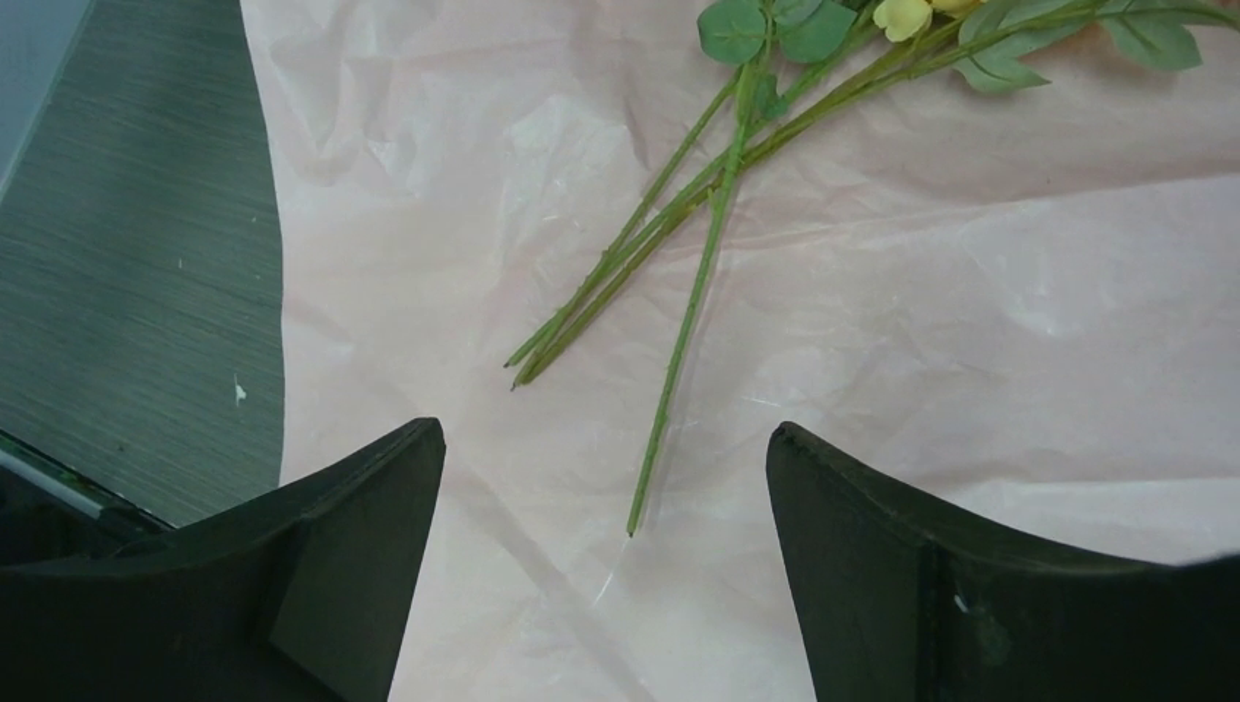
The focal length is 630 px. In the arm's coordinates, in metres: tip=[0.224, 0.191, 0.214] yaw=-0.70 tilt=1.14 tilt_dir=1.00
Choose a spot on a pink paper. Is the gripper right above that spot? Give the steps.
Pink paper: pixel (974, 303)
Spot straight below the gripper: (708, 481)
Error right in the picture: about 0.137 m
Error up in the picture: about 0.084 m
Picture right, in the arm's axes = (cos(yaw), sin(yaw)) = (cos(-0.70), sin(-0.70)) = (0.765, -0.644)
Picture up, in the arm's axes = (-sin(yaw), cos(yaw)) = (0.644, 0.765)
Move = error right * picture right + error up * picture up = 0.137 * (0.765, -0.644) + 0.084 * (0.644, 0.765) = (0.159, -0.024) m
Goal = tip + move = (0.224, 0.191) + (0.159, -0.024) = (0.383, 0.167) m
Distance to move = sqrt(0.159^2 + (-0.024)^2) = 0.161 m
Lined up (within 0.02 m)? 0.161 >= 0.02, so no
